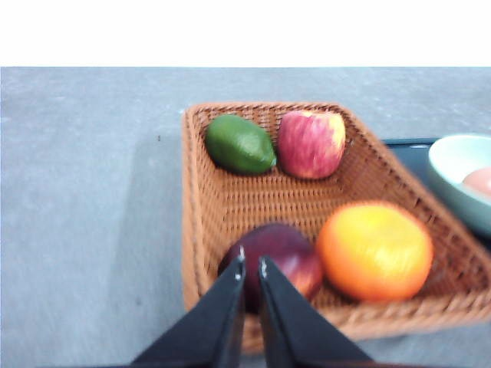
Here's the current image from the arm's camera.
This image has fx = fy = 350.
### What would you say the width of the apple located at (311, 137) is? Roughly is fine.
3 in

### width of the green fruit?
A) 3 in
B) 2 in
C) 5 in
B)

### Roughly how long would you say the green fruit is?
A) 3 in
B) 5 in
A)

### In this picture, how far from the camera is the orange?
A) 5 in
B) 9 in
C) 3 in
B)

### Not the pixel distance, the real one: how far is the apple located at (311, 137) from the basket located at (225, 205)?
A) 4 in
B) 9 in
A)

